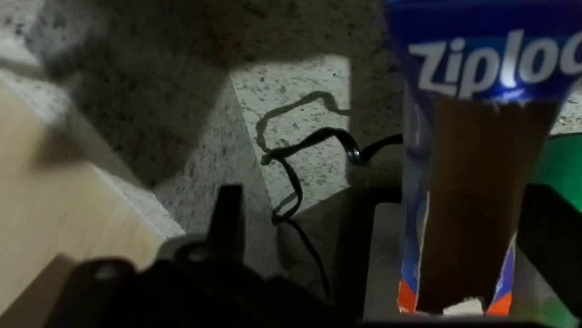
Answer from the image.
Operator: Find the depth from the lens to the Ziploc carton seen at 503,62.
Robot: 133 mm
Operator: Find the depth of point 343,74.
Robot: 294 mm
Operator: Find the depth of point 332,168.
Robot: 406 mm
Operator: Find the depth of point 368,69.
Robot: 286 mm
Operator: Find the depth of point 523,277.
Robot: 286 mm
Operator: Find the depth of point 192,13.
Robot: 245 mm
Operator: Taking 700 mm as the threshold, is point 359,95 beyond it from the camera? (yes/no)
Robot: no
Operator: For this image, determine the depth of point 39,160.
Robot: 182 mm
